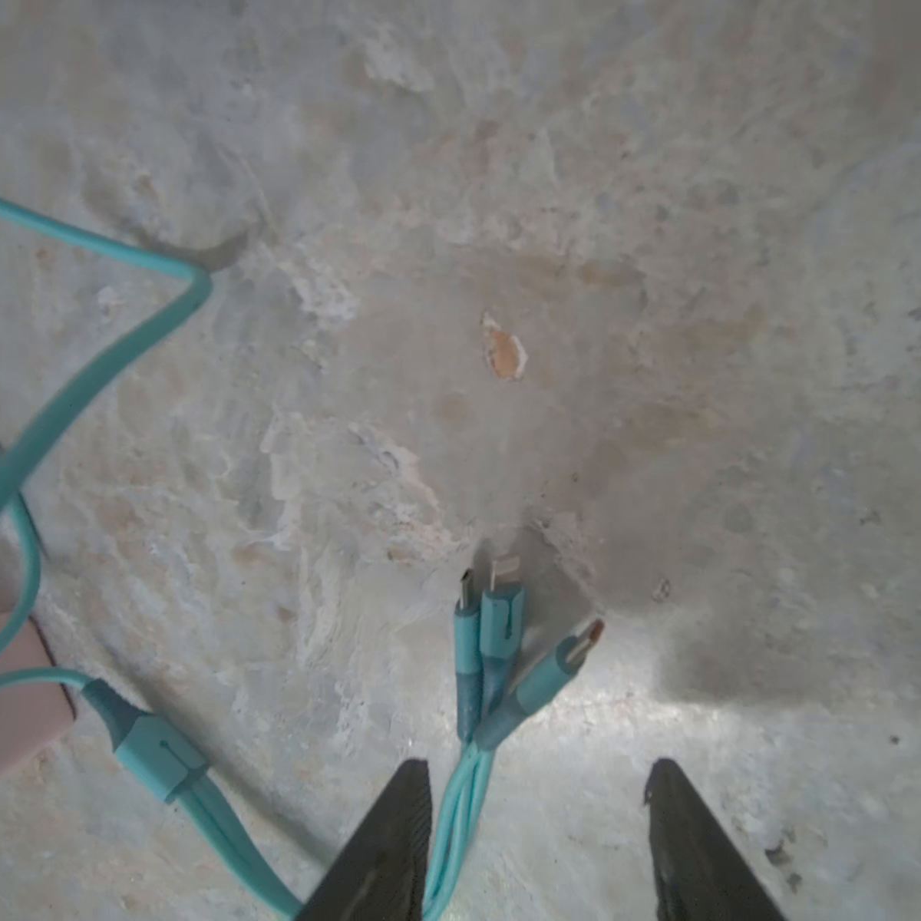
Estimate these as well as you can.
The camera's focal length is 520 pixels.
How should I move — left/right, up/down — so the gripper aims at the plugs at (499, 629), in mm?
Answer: 9 millimeters left, 13 millimeters up
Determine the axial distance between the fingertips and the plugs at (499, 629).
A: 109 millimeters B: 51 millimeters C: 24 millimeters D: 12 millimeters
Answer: C
